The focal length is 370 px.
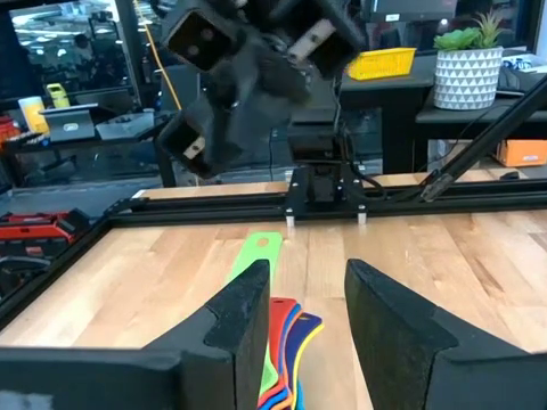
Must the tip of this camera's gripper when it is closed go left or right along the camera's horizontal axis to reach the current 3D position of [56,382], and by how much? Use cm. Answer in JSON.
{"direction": "left", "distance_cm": 3.1}

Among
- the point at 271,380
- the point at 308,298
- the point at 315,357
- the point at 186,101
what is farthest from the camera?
the point at 186,101

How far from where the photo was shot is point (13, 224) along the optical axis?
6.228 ft

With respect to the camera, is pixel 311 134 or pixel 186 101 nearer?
pixel 311 134

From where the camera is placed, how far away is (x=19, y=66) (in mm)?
3266

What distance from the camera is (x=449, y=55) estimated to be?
82.5cm

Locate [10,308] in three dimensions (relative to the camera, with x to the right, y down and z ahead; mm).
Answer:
(-310, 122, 427)

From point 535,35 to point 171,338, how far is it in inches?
141.71

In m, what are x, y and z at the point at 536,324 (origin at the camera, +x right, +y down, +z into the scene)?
(0.242, 0.110, 0.335)

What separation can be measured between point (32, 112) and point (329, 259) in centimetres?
205.2

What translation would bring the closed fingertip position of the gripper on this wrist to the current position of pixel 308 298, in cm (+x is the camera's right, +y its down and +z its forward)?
(2.9, 8.4, 29.7)

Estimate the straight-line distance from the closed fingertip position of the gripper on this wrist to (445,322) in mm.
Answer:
48

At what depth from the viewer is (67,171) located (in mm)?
3491

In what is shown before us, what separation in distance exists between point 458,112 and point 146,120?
1543 millimetres

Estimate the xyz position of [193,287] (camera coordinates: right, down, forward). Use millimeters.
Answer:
(-98, 101, 449)

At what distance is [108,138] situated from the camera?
177.1 centimetres

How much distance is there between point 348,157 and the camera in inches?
21.17

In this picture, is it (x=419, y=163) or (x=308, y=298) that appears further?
(x=419, y=163)

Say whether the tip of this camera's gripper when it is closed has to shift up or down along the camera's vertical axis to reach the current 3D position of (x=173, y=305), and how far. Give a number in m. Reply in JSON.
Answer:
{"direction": "down", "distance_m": 0.096}

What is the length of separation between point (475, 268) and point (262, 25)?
1.146 ft

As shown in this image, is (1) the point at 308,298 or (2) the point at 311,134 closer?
(1) the point at 308,298

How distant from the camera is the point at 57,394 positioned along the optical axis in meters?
0.036

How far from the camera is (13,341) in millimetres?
390

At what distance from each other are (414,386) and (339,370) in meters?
0.275

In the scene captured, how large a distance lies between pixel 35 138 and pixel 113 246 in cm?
165.7

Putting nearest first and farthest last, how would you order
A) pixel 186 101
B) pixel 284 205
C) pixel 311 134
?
pixel 311 134, pixel 284 205, pixel 186 101

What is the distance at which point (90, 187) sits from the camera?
3.432 meters
